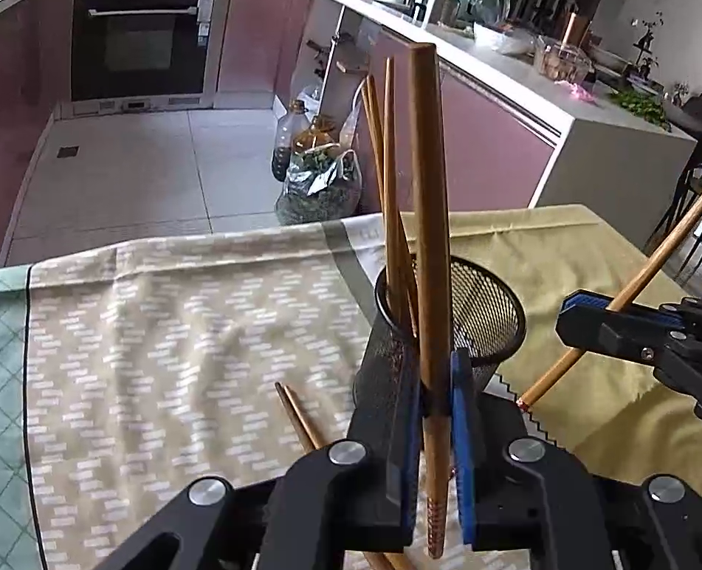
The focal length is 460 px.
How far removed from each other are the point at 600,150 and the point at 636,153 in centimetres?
15.9

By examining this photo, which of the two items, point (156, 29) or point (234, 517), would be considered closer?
point (234, 517)

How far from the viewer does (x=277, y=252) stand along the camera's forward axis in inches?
15.60

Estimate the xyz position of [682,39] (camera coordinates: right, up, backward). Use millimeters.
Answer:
(3865, 2934, -3765)

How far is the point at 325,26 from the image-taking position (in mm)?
1763

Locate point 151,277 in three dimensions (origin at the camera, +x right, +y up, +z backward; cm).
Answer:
(-16.1, 0.3, -34.0)

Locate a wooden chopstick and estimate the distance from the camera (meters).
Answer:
(428, 229), 0.097 meters

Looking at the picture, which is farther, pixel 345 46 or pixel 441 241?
pixel 345 46

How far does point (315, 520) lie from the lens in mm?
67

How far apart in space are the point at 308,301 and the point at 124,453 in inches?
7.47

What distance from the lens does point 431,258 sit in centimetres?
10.0

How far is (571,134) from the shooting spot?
0.73 m

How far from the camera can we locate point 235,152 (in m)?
2.03

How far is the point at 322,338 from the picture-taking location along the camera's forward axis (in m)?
0.34

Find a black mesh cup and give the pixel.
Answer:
[487, 317]

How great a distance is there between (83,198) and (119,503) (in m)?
1.69

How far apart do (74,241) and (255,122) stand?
1.25 meters

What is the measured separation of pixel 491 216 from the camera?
20.47 inches

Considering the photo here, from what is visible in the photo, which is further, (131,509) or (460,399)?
(131,509)
